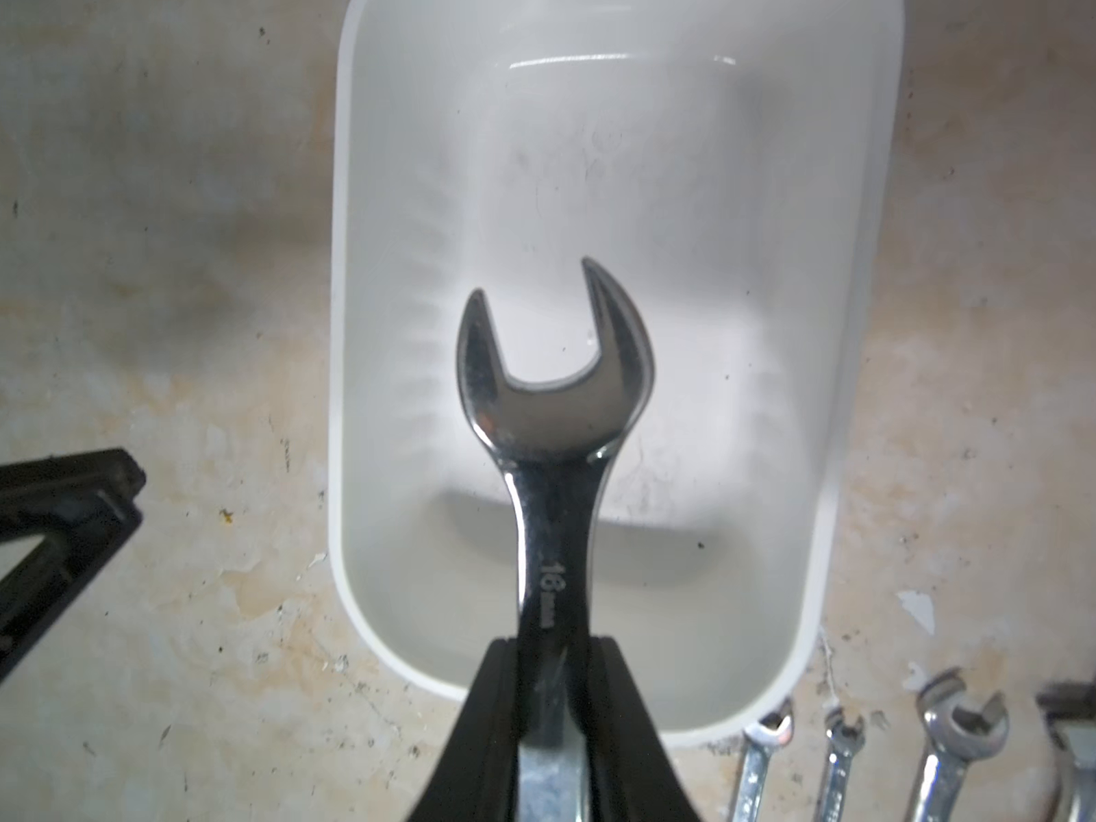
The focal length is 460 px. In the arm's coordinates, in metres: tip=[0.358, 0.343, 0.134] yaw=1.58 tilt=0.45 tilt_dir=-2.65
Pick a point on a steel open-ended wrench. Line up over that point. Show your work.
Steel open-ended wrench: pixel (552, 398)
Where the gripper would land: (530, 669)
Gap right in the image ~ 0.004 m
Gap up in the image ~ 0.053 m
Image right, in the arm's axes = (cos(yaw), sin(yaw)) = (cos(1.58), sin(1.58)) = (-0.009, 1.000)
Image up, in the arm's axes = (-sin(yaw), cos(yaw)) = (-1.000, -0.009)
Move = gap right * image right + gap up * image up = 0.004 * (-0.009, 1.000) + 0.053 * (-1.000, -0.009) = (-0.053, 0.004) m
Target = tip + move = (0.358, 0.343) + (-0.053, 0.004) = (0.305, 0.347) m
Distance to move = sqrt((-0.053)**2 + 0.004**2) = 0.053 m
Lined up to begin with (within 0.02 m)? 0.053 >= 0.02, so no
